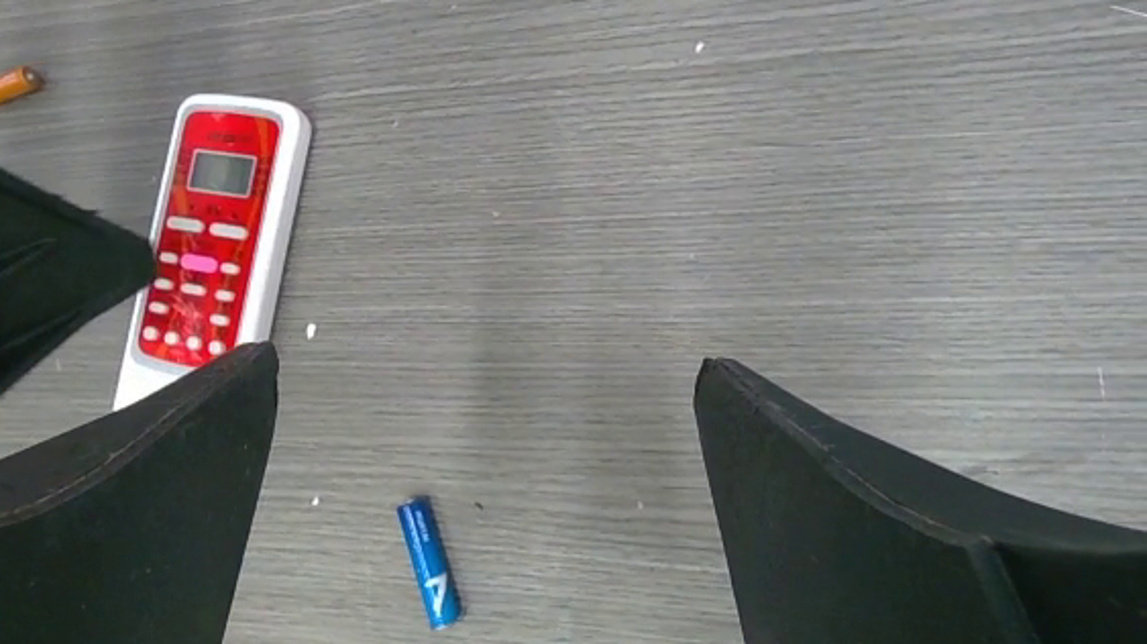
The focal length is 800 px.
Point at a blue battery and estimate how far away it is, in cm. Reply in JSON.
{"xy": [416, 516], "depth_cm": 27.1}
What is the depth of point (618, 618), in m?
0.258
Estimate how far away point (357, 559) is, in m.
0.282
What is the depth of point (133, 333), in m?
0.297
